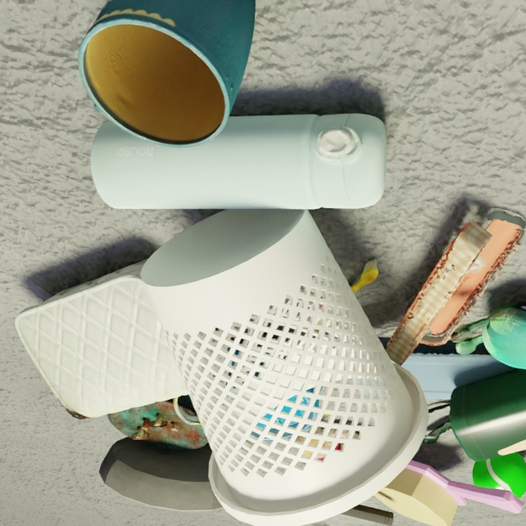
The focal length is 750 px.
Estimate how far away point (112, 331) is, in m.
0.69
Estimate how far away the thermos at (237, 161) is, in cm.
53.3
